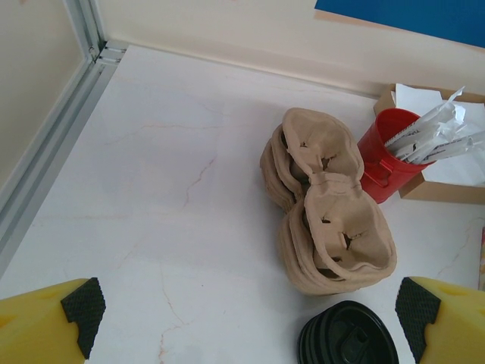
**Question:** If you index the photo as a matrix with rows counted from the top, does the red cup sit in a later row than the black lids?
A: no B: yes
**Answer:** A

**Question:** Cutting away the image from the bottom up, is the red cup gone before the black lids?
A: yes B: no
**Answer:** B

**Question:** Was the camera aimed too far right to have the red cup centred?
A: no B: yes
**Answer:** A

